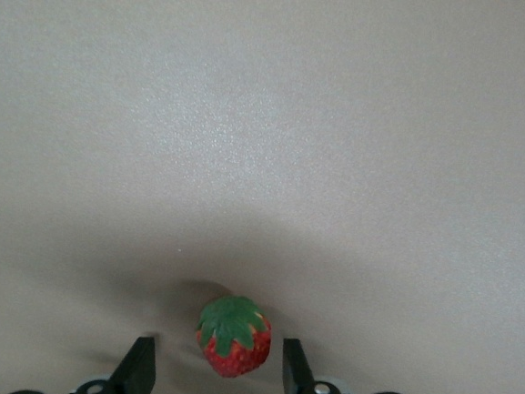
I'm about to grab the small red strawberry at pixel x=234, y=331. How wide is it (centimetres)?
2.9 cm
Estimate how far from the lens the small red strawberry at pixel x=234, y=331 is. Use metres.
0.140 m
